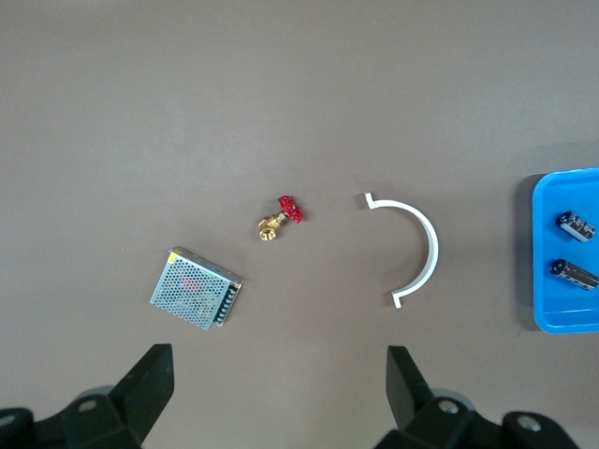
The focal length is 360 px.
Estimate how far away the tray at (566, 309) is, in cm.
58.6
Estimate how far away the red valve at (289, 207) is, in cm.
56.4
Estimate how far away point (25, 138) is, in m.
0.614
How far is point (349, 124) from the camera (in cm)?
58.5
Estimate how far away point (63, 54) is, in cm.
59.0
